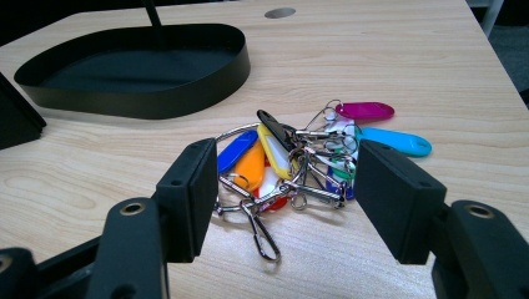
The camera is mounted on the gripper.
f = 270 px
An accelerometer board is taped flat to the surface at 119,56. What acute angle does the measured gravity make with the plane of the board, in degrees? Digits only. 88
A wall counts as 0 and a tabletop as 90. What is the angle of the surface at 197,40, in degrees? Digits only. 10
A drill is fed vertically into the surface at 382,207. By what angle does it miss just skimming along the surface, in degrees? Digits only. 11
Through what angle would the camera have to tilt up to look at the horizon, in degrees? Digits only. 43
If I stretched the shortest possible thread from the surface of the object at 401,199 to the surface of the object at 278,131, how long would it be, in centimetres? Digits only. 5.6
